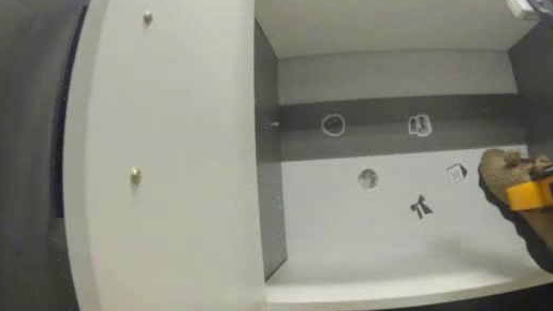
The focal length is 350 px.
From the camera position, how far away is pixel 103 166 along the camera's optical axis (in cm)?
14.2

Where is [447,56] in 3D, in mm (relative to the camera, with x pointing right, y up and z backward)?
(351, 239, -625)

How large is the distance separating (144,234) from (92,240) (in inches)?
1.75

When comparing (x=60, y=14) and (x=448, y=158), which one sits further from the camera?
(x=60, y=14)

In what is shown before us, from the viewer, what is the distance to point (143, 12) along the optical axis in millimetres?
176

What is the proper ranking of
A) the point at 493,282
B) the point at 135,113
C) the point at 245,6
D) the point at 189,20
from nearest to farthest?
the point at 135,113 < the point at 189,20 < the point at 493,282 < the point at 245,6

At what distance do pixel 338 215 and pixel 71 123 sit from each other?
55.5 cm

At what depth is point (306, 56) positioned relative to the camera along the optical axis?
0.697 metres

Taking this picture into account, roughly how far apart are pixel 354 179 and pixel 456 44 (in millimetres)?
383

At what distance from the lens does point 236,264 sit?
30.5 centimetres

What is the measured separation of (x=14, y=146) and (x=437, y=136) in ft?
3.797

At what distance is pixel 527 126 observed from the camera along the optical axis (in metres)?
0.551

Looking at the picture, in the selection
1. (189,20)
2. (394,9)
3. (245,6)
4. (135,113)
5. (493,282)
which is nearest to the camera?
(135,113)

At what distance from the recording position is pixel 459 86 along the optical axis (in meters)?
0.608

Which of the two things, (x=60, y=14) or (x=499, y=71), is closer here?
(x=499, y=71)

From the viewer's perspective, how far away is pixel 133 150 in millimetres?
169

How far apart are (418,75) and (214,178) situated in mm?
530

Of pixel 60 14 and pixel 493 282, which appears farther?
pixel 60 14

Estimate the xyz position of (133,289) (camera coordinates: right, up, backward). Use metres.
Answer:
(-0.073, -0.075, -0.150)

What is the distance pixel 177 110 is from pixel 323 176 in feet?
1.500

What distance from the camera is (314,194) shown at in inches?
25.37

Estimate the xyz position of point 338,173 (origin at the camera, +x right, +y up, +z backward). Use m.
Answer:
(0.118, -0.038, -0.640)

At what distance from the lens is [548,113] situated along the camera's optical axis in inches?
18.80
